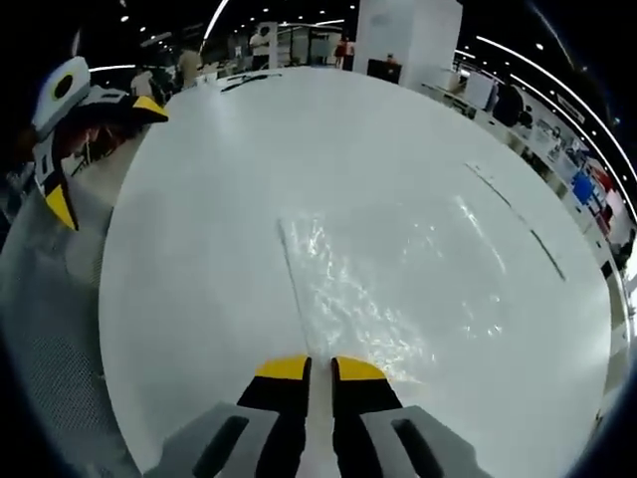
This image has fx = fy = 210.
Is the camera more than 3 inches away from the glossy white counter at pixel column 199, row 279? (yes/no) yes
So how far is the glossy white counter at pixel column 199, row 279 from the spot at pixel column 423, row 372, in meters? 0.183
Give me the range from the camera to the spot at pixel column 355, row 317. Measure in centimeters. 14.0
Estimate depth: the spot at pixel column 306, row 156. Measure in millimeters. 249
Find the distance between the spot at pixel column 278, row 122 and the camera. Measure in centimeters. 32.1
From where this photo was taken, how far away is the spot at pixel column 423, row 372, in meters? 0.116
